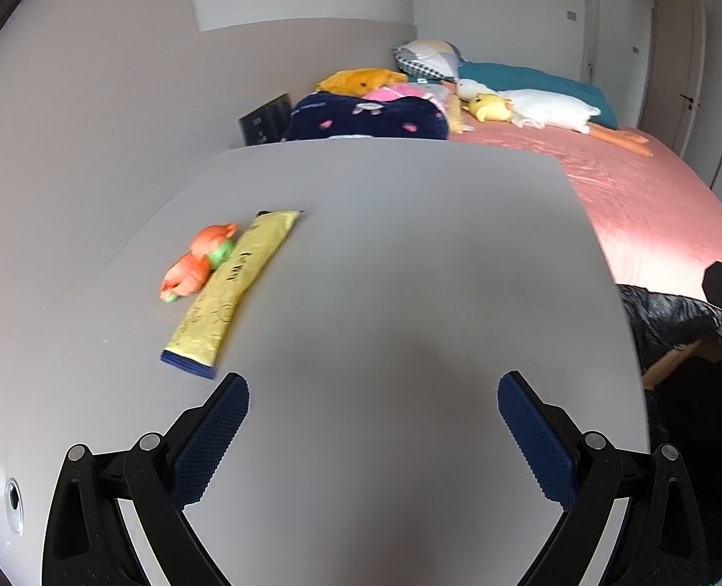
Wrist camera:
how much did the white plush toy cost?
can't tell from the photo
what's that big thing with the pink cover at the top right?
it's a bed with a pink sheet on it.
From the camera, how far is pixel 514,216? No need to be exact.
9 in
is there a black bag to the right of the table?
yes, there's a black plastic bag beside the table on the right.
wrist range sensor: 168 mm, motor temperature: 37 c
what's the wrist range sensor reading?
168 mm
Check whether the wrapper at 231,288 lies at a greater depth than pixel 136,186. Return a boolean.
False
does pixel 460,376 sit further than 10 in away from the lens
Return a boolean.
False
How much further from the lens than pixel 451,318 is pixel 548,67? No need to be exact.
62 in
